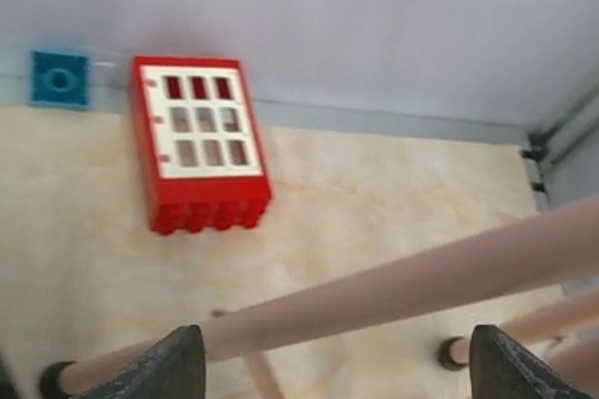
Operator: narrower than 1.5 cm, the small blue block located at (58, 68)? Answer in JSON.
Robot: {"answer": false}
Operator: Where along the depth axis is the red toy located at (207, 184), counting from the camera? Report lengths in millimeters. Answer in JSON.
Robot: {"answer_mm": 374}
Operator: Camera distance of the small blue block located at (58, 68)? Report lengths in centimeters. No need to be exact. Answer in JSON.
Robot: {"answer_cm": 39}
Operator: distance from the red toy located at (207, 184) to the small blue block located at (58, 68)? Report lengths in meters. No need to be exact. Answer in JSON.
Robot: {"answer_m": 0.11}
